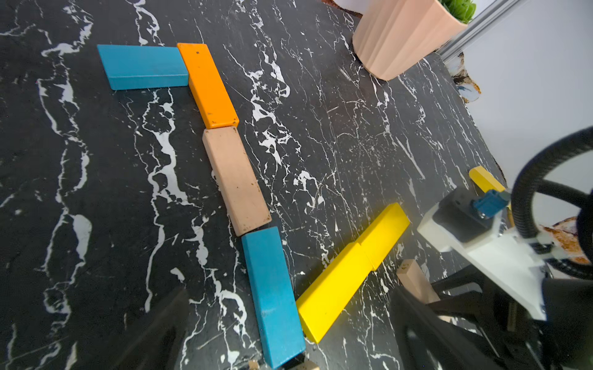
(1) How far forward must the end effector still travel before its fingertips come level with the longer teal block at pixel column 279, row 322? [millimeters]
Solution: 30 mm
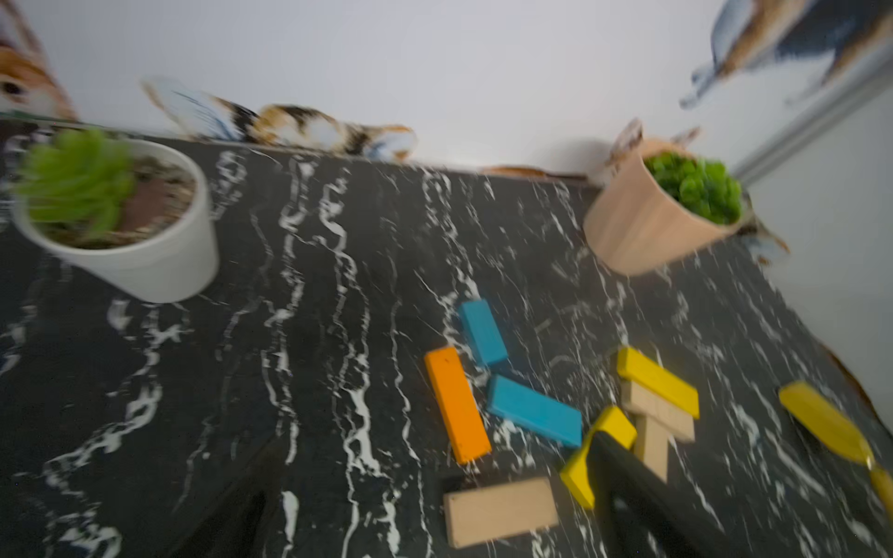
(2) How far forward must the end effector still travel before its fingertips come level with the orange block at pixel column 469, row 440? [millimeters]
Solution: 110 mm
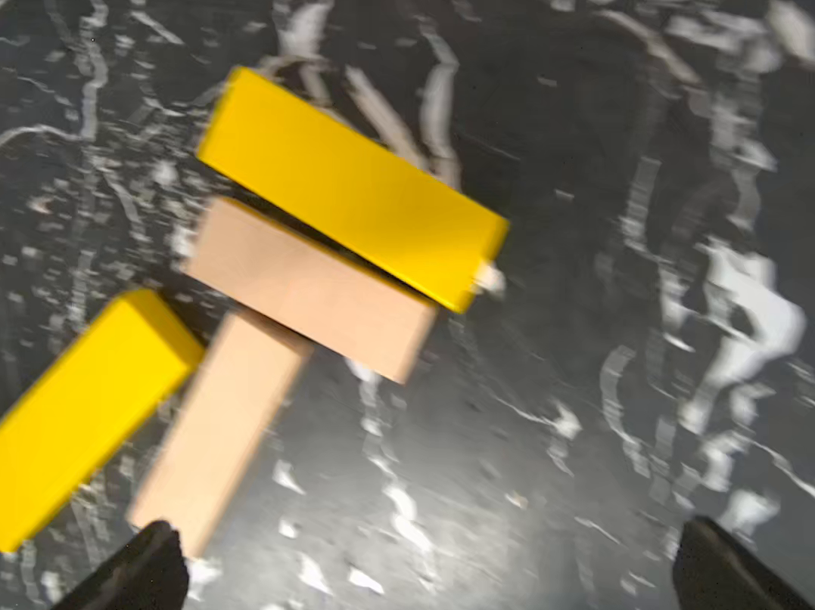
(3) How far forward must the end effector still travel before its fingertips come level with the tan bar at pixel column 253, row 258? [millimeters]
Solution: 80 mm
